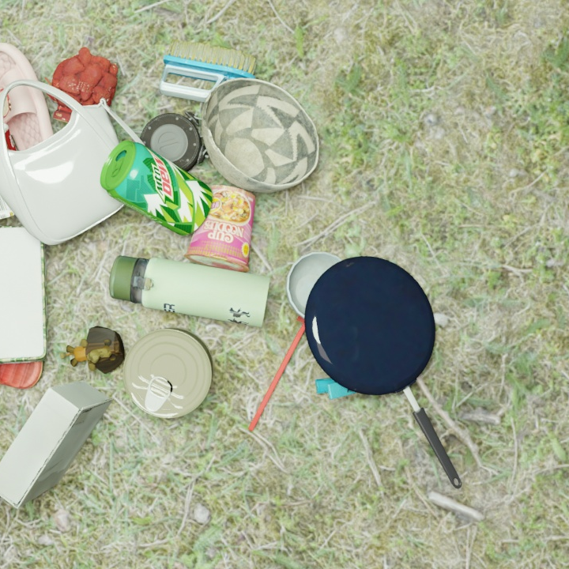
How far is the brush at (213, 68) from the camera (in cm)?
106.4
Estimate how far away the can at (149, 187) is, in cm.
100.4
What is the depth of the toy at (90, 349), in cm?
108.8
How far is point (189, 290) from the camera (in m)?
1.017
